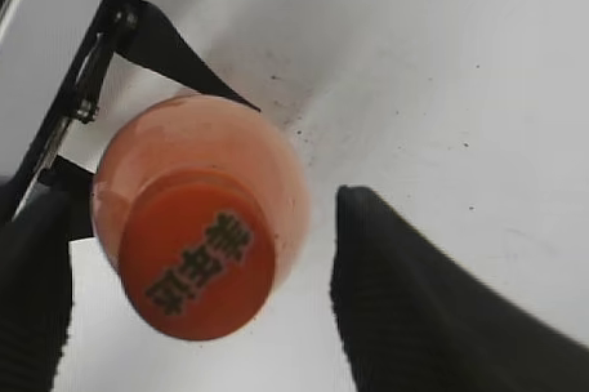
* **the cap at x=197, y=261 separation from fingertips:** 0.3 inches
